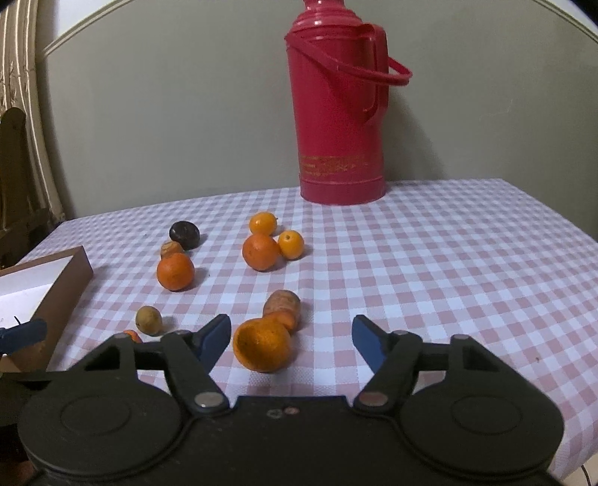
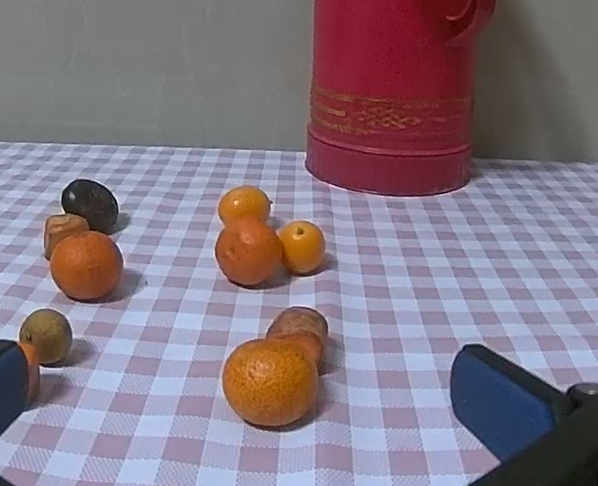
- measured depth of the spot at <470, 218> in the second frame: 0.487 meters
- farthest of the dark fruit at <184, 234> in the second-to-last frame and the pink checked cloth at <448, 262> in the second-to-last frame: the dark fruit
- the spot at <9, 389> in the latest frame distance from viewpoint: 0.117 meters
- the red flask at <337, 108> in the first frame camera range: 0.353 meters
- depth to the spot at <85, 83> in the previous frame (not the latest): 0.452 meters
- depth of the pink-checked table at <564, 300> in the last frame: 0.367 meters
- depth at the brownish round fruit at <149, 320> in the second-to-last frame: 0.202 meters
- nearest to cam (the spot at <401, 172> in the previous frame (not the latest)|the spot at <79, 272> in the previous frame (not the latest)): the spot at <79, 272> in the previous frame (not the latest)
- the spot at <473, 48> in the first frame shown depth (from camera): 0.370 meters
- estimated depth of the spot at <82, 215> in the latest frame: 0.416 meters
